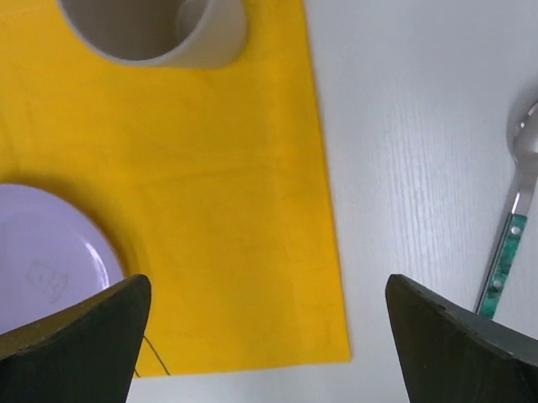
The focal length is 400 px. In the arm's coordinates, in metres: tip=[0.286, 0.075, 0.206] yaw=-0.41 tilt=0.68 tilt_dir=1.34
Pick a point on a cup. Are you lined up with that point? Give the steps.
Cup: at (179, 22)
Where the gripper would land if lowered straight down: (304, 203)
Gap right in the picture ≈ -0.101 m
Gap up in the picture ≈ 0.142 m
Picture right, in the arm's axes = (cos(yaw), sin(yaw)) = (cos(-0.41), sin(-0.41)) = (0.917, -0.399)
Picture up, in the arm's axes = (-sin(yaw), cos(yaw)) = (0.399, 0.917)
Move = gap right × picture right + gap up × picture up = -0.101 × (0.917, -0.399) + 0.142 × (0.399, 0.917) = (-0.036, 0.171) m
Goal = tip + move = (0.286, 0.075) + (-0.036, 0.171) = (0.250, 0.246) m
Distance to move = √((-0.036)² + 0.171²) = 0.175 m
Lined up (within 0.02 m)? 0.175 ≥ 0.02, so no
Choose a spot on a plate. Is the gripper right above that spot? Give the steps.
Plate: at (29, 256)
Where the gripper would land if lowered straight down: (304, 203)
Gap right in the picture ≈ -0.262 m
Gap up in the picture ≈ -0.058 m
Picture right, in the arm's axes = (cos(yaw), sin(yaw)) = (cos(-0.41), sin(-0.41)) = (0.917, -0.399)
Picture up, in the arm's axes = (-sin(yaw), cos(yaw)) = (0.399, 0.917)
Move = gap right × picture right + gap up × picture up = -0.262 × (0.917, -0.399) + (-0.058) × (0.399, 0.917) = (-0.263, 0.051) m
Goal = tip + move = (0.286, 0.075) + (-0.263, 0.051) = (0.023, 0.126) m
Distance to move = √((-0.263)² + 0.051²) = 0.268 m
Lined up (within 0.02 m)? 0.268 ≥ 0.02, so no
